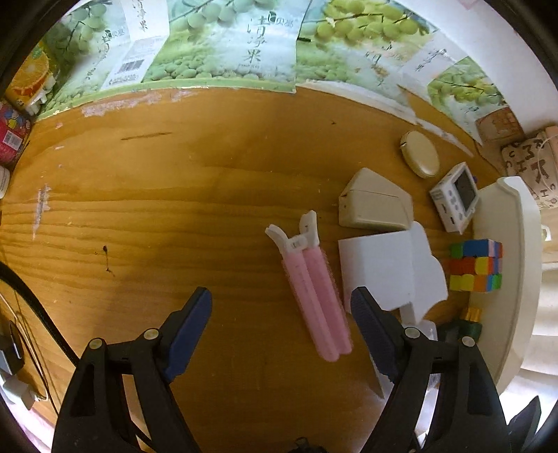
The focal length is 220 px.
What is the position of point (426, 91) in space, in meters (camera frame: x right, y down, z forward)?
(0.219, -0.211, 0.210)

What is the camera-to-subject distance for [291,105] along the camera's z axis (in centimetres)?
16.1

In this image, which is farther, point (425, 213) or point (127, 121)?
point (425, 213)

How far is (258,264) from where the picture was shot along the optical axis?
0.471 feet

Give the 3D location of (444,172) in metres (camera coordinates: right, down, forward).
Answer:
(0.199, -0.074, 0.196)

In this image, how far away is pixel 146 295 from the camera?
0.126 metres

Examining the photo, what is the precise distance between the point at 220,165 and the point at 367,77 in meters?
0.200

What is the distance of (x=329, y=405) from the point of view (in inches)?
5.60

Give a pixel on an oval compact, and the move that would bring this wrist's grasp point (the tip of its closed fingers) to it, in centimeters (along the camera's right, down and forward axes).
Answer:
(420, 153), offset (14.1, -11.4, 3.9)

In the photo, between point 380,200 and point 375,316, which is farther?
point 380,200

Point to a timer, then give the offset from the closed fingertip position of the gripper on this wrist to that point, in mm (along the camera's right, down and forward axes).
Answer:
(455, 197), offset (180, -71, 31)

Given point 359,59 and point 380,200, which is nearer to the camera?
point 380,200

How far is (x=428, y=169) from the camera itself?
16.9cm

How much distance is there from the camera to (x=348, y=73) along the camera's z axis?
179 millimetres

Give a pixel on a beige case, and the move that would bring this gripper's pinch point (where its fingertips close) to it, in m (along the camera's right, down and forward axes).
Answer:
[375, 206], offset (0.067, -0.054, 0.008)

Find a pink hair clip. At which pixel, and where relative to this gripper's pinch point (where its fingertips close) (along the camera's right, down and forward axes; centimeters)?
(316, 293), offset (2.3, 0.2, -0.4)

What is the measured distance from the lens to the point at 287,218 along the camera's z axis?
0.495ft

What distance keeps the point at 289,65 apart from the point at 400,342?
0.769 feet

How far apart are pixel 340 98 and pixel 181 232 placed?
0.186 m

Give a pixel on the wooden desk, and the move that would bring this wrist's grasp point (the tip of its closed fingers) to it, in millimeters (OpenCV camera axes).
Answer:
[157,227], offset (-85, -39, 2)

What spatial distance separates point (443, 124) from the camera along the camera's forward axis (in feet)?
0.692

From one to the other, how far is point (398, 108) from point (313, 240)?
0.198 metres
